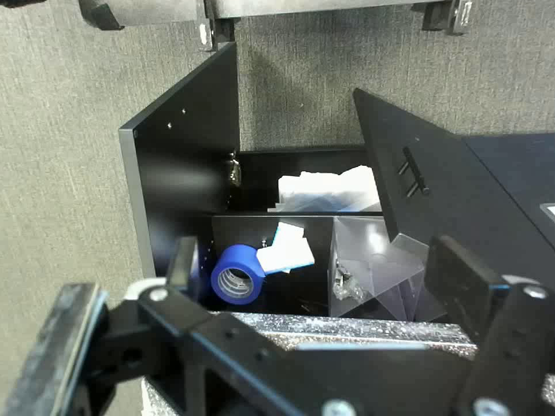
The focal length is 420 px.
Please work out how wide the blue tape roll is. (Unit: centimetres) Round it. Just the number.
11

